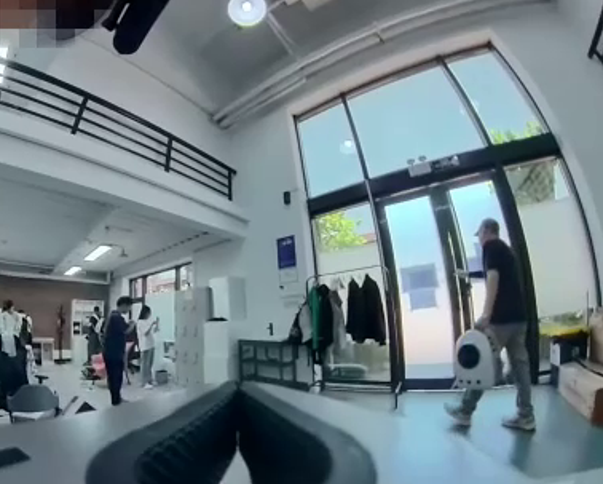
The range from the camera to the point at x=59, y=347 is 3.87 meters.
The distance between the lens and the point at x=262, y=163 is 3.95 meters.
The distance from the camera to the point at x=444, y=181 is 2.94 meters.
Looking through the camera, the point at x=179, y=50 is about 3.46 meters away.
The camera is separated from the point at x=233, y=211 by 3.56 meters.
Seen from the camera, the point at x=278, y=265 lies at a depth of 3.40 meters.
The point at x=53, y=372 lies at roughly 2.91 meters from the camera.
The point at x=59, y=347 lies at a distance from the point at x=233, y=211 of about 6.03 meters.
